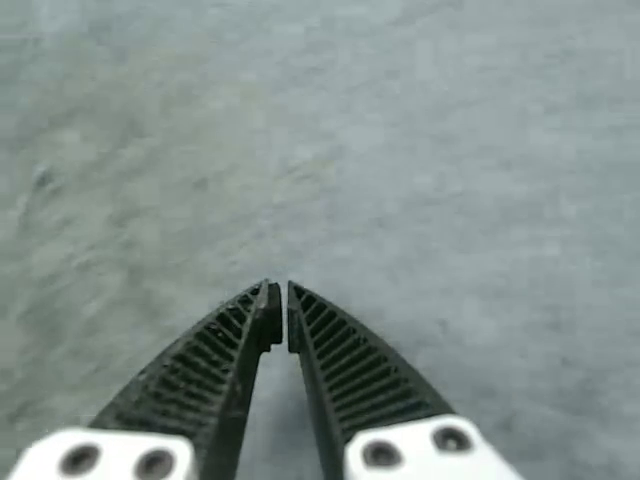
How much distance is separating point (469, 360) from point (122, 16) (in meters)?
0.209

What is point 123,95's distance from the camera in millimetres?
192

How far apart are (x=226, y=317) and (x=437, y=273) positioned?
3.52 inches

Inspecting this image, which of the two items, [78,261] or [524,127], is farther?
[524,127]

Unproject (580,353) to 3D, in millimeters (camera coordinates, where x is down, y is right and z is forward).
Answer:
(42, 94, 162)

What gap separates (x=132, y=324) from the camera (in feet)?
0.506

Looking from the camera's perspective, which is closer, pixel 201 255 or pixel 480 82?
pixel 201 255

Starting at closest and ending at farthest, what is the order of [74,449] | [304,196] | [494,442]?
1. [74,449]
2. [494,442]
3. [304,196]

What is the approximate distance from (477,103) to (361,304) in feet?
0.359

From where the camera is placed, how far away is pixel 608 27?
228mm

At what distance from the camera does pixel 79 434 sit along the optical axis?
0.075 m

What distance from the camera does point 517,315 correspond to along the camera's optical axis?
16.6 cm

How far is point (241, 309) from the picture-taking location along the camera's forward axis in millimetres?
119

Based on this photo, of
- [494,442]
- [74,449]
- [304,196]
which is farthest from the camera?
[304,196]

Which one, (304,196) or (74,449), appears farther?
(304,196)

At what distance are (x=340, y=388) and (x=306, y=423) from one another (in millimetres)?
58

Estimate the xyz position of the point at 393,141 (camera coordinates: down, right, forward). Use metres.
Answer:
(-0.040, 0.034, 0.195)

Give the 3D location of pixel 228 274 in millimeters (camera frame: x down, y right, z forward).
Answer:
(15, -31, 165)

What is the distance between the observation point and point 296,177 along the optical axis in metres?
0.185

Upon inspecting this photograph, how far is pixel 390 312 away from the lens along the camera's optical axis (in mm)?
164

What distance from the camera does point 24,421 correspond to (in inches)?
5.46

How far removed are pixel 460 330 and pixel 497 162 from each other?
0.249 feet
